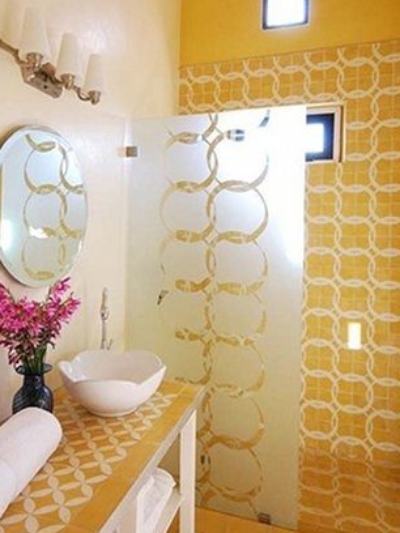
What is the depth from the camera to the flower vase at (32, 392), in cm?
124.2
